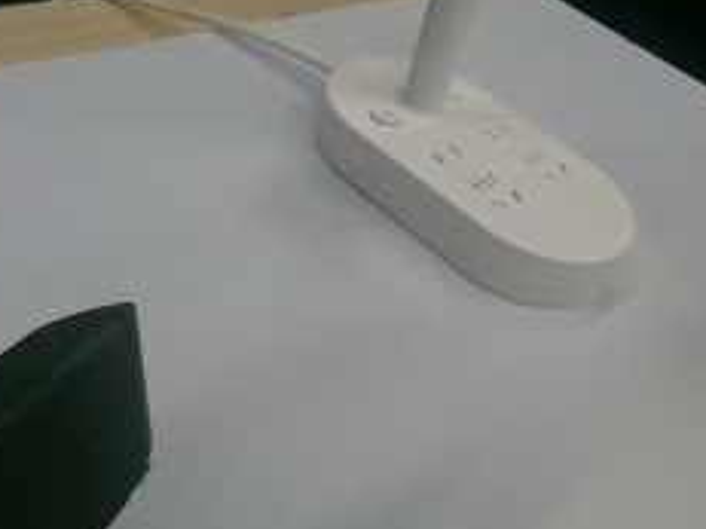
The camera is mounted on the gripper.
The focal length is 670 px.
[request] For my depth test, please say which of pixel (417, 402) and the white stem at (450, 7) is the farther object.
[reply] The white stem at (450, 7).
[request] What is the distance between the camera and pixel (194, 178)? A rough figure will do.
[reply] About 32 cm.
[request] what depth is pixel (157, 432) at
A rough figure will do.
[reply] About 22 cm.
